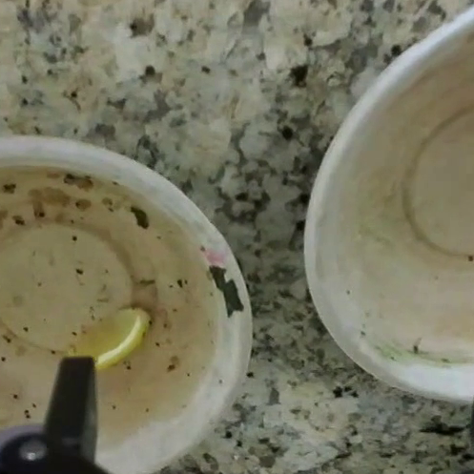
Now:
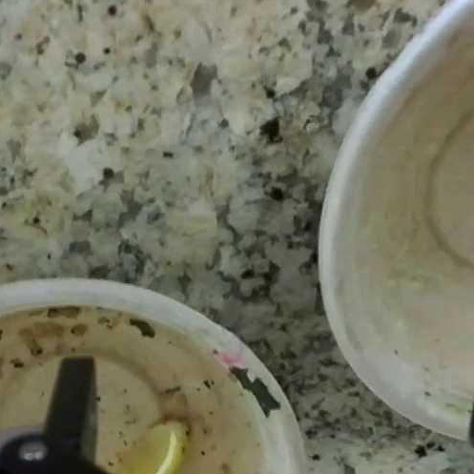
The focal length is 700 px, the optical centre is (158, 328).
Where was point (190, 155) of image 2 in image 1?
[224, 76]
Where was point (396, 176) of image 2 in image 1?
[389, 146]
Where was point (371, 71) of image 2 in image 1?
[396, 47]
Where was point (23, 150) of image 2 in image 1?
[81, 27]
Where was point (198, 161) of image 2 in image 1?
[230, 84]
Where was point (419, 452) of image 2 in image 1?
[336, 392]
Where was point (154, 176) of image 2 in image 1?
[188, 86]
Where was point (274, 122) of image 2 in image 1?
[303, 68]
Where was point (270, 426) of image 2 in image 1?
[228, 326]
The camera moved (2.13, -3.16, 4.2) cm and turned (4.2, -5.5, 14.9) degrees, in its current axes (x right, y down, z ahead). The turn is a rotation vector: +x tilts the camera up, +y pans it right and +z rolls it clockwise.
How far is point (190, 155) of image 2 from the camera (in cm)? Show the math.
In image 1: (224, 76)
Lens distortion: small
Corrected for the turn = (224, 76) rotated by (-4.2, 5.5, -14.9) degrees = (230, 113)
Parallax in y = 113 - 155 = -42 px
Pixels from centre = 113 - 328 = -215 px
Depth = (focal length * move down - pixels from centre * move ahead) / parallax = (700 * (-3.16) - (-215) * 4.2) / (-42) = (-2212 - (-903)) / (-42) = -1309 / (-42) = 31.2 cm
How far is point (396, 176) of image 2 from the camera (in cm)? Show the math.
In image 1: (389, 146)
Lens distortion: small
Corrected for the turn = (389, 146) rotated by (-4.2, 5.5, -14.9) degrees = (410, 132)
Parallax in y = 132 - 176 = -44 px
Pixels from centre = 132 - 328 = -196 px
Depth = (focal length * move down - pixels from centre * move ahead) / parallax = (700 * (-3.16) - (-196) * 4.2) / (-44) = (-2212 - (-823.2)) / (-44) = -1388.8 / (-44) = 31.6 cm
